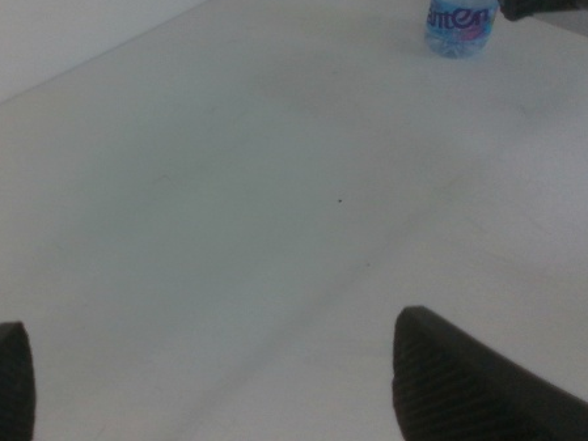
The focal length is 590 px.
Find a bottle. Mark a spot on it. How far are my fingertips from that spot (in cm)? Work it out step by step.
Where the fingertips would meet: pixel (225, 350), depth ≈ 11.9 cm
Bottle: pixel (464, 1), depth ≈ 55.9 cm
Forward = object depth - fingertip depth = 55.9 - 11.9 = 44.0 cm
Right of the fingertips ≈ 23.8 cm
Down from the fingertips ≈ -22.3 cm
Straight-line distance = √(forward² + right² + down²) = √(44.0² + 23.8² + (-22.3)²) = 54.8 cm
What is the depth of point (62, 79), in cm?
64.9
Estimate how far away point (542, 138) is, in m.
0.52
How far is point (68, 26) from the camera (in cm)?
62.4
